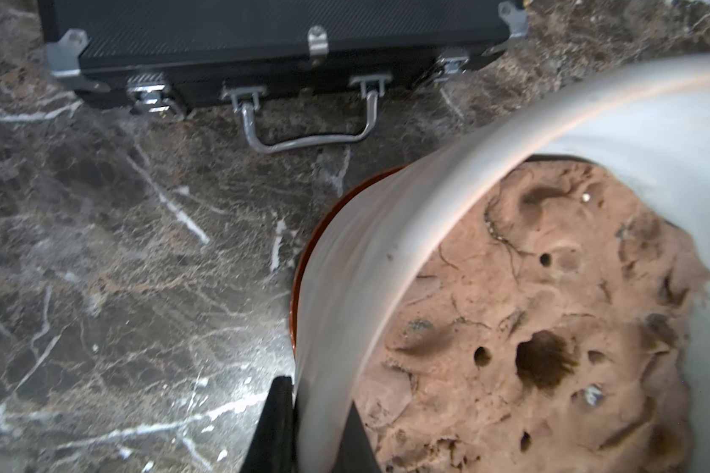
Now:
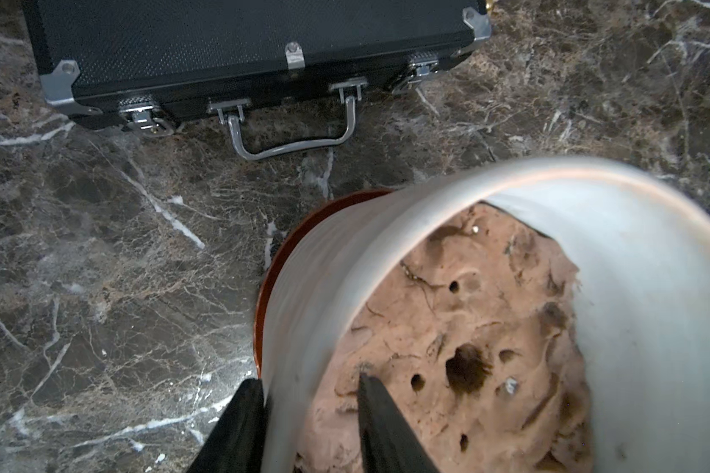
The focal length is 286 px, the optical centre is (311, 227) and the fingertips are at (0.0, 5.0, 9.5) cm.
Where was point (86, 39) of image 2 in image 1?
[97, 12]
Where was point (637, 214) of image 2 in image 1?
out of view
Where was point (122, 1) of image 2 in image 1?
out of view
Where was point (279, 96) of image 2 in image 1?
[297, 87]
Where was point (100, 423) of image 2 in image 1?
[86, 424]
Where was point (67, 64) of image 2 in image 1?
[75, 33]
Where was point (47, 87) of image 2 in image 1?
[52, 57]
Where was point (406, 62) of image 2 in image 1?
[434, 57]
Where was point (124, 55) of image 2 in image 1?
[135, 29]
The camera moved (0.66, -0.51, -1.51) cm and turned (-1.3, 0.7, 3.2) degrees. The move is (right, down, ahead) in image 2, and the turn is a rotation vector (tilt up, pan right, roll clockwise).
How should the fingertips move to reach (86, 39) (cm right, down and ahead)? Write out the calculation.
Match in image 1: (97, 12)
Lens distortion: small
With the camera's turn undone = (97, 12) rotated by (1.3, -0.7, -3.2) degrees = (76, 12)
Shift in y = 12 − 39 = -27 px
Pixels from centre = 12 − 227 = -215 px
Depth = (focal length × move down − pixels from centre × move ahead) / shift = (286 × (-0.51) − (-215) × (-1.51)) / (-27) = (-145.86 − 324.65) / (-27) = -470.51 / (-27) = 17.4 cm
Right of the camera ≈ -13.7 cm
Down from the camera ≈ -10.8 cm
From the fingertips = (right, down, depth) − fingertips = (-13.7, -10.8, 17.4) − (0.0, 5.0, 9.5) = (-13.7, -15.8, 7.9) cm
Between the fingers? no
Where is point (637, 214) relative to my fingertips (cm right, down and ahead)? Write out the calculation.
Match in image 1: out of view, so can't triangulate
Depth ≈ 9.9 cm
Right of the camera = (x − centre x) × depth / focal length = (637 − 311) × 9.9 / 286 = 11.3 cm
Down from the camera = (y − centre y) × depth / focal length = (214 − 227) × 9.9 / 286 = -0.5 cm
From the fingertips = (right, down, depth) − fingertips = (11.3, -0.5, 9.9) − (0.0, 5.0, 9.5) = (11.3, -5.5, 0.4) cm
Between the fingers? no
